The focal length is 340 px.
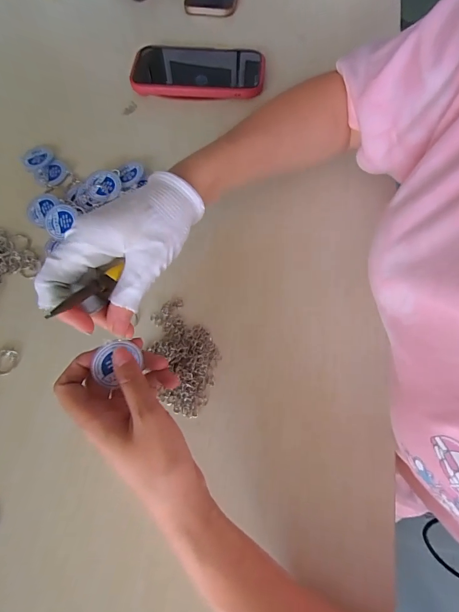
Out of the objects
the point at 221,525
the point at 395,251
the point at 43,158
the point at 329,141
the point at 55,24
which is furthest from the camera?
the point at 55,24

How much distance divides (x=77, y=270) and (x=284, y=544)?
0.255m

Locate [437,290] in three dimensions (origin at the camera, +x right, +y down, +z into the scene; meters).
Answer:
(0.127, -0.009, 0.209)

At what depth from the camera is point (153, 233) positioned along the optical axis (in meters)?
0.234

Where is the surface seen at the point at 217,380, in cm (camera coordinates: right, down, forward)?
(-1.1, 6.9, 31.7)

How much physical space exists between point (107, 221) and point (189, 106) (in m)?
0.300

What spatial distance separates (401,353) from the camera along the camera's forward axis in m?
0.247

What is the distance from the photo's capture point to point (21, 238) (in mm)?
373

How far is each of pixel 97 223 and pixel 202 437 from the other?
0.195 metres

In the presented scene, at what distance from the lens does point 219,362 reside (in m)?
0.322

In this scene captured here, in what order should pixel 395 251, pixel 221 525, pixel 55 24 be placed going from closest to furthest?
1. pixel 221 525
2. pixel 395 251
3. pixel 55 24

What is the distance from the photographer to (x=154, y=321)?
1.105ft

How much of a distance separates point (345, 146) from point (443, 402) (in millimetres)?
268

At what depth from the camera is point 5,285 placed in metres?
0.356

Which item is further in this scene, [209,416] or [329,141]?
[329,141]

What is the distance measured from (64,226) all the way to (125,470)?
27.0 cm

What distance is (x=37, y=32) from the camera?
1.739 ft

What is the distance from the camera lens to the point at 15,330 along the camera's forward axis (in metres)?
0.344

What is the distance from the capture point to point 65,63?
534mm

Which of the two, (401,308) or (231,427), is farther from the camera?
(231,427)

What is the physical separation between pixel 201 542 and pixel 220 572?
0.019 m

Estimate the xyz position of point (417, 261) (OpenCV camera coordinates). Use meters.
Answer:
(0.123, -0.029, 0.224)

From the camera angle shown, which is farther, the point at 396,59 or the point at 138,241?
the point at 396,59
